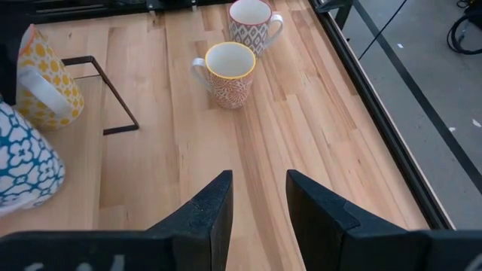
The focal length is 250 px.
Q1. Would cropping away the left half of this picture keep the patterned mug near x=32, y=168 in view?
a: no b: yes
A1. a

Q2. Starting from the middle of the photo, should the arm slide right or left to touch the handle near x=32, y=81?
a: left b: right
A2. a

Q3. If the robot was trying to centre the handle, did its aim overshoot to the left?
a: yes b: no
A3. b

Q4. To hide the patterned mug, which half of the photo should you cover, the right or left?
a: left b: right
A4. a

